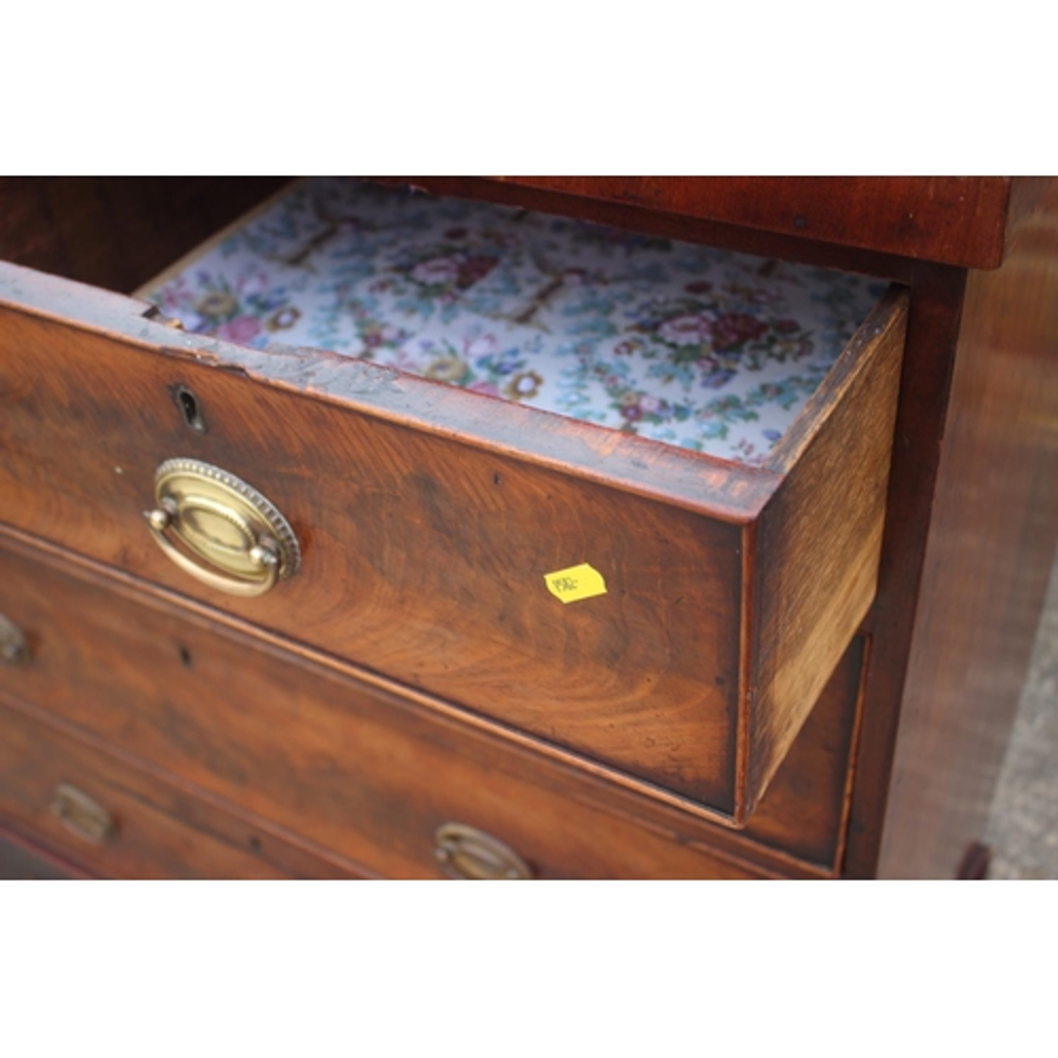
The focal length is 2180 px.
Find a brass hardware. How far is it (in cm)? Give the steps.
Position in the image: (221, 527)
Edge pixels: (155, 479), (290, 576)
Apparent size = sqrt((290 - 155)**2 + (576 - 479)**2) = 166 px
True size ~ 9.1 cm
Distance from the camera = focal length * true size / apparent size = 2180 * 9.1 / 166 = 119.5 cm
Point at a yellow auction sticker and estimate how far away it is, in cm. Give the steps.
Position in the image: (576, 582)
Edge pixels: (546, 585), (604, 582)
Apparent size = sqrt((604 - 546)**2 + (585 - 582)**2) = 58 px
True size ~ 2.8 cm
Distance from the camera = focal length * true size / apparent size = 2180 * 2.8 / 58 = 105.2 cm
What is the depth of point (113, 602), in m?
1.58
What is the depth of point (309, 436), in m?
1.10
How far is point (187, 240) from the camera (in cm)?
157.5
